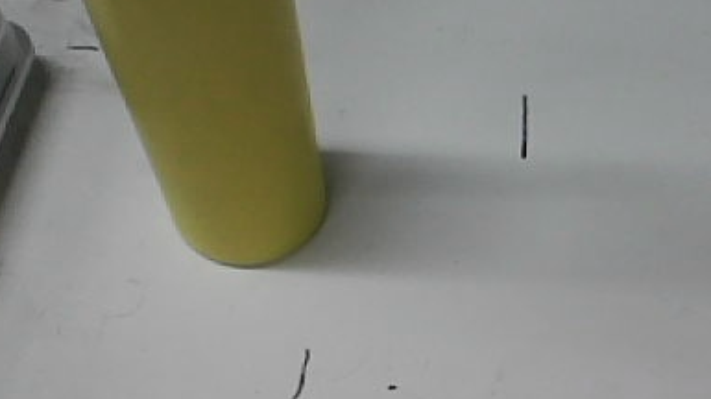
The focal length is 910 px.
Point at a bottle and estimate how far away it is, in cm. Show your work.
Pixel: (200, 72)
Opposite edges: (120, 92), (303, 62)
Size in pixels = √((303 - 120)² + (92 - 62)²) = 185 px
Actual size ≈ 5.9 cm
Depth = focal length × actual size / size in pixels = 910 × 5.9 / 185 = 29.0 cm
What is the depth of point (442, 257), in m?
0.379
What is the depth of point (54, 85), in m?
0.418
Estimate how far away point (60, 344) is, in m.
0.352
